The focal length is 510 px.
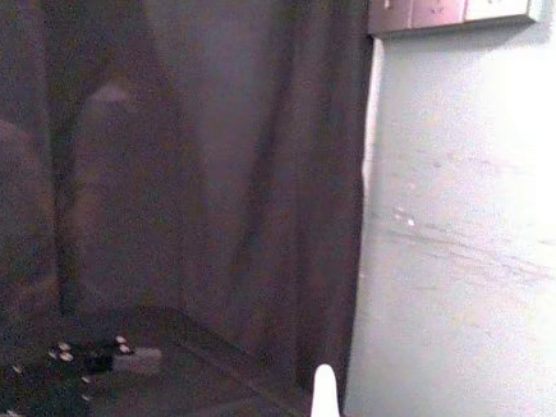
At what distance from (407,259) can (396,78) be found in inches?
11.88

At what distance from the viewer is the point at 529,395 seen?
68.1cm

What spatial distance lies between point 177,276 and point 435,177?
0.456m

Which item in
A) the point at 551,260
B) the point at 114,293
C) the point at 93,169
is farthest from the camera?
the point at 114,293

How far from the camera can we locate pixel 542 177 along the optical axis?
672mm

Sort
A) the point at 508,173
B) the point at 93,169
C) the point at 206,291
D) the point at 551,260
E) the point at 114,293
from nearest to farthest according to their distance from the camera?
1. the point at 551,260
2. the point at 508,173
3. the point at 93,169
4. the point at 114,293
5. the point at 206,291

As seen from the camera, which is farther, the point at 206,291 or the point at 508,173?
the point at 206,291

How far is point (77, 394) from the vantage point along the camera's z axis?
32.5cm

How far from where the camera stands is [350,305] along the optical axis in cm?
88.5

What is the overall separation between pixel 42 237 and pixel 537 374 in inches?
28.89

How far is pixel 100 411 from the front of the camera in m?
0.518

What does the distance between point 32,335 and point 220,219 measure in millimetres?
333

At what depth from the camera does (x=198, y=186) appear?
833 millimetres

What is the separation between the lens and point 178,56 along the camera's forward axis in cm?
77.9

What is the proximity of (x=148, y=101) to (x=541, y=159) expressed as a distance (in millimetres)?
566

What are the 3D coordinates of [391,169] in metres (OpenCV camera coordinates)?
(0.194, -0.065, 0.861)

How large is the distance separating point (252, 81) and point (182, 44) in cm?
12.1

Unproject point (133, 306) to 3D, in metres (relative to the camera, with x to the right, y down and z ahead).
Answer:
(-0.240, 0.164, 0.833)

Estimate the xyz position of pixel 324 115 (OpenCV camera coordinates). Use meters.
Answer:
(0.077, -0.154, 0.857)

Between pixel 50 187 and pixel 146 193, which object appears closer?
pixel 50 187

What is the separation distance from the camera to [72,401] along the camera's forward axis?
0.320 metres

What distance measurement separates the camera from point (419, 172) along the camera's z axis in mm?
818

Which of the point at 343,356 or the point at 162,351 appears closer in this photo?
the point at 162,351
